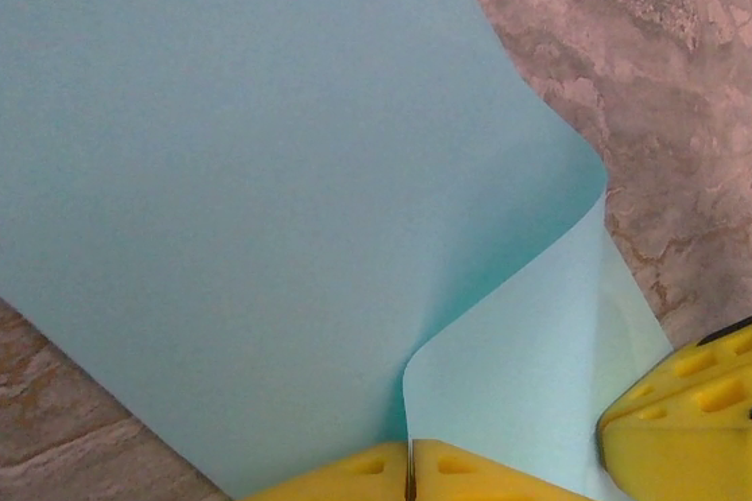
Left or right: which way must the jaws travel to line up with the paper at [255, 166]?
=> left
